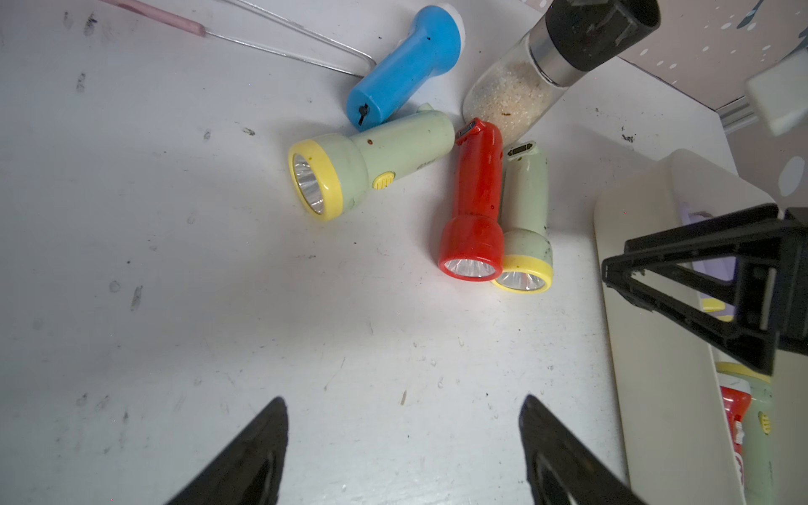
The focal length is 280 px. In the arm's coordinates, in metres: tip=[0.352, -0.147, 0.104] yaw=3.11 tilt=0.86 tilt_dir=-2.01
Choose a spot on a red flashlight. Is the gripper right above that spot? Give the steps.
Red flashlight: at (473, 206)
Going straight down, the gripper lands at: (341, 378)
Gap right in the image ≈ 0.080 m
Gap up in the image ≈ 0.107 m
Image right, in the arm's axes = (cos(yaw), sin(yaw)) = (cos(3.11), sin(3.11)) = (-1.000, 0.032)
Image up, in the arm's axes = (-sin(yaw), cos(yaw)) = (-0.032, -1.000)
Move = gap right · image right + gap up · image up = 0.080 · (-1.000, 0.032) + 0.107 · (-0.032, -1.000) = (-0.083, -0.104) m
Target = tip + move = (0.352, -0.147) + (-0.083, -0.104) = (0.269, -0.251) m
Length of the move = √((-0.083)² + (-0.104)²) = 0.133 m
Lined up (within 0.02 m)? 0.133 ≥ 0.02, so no
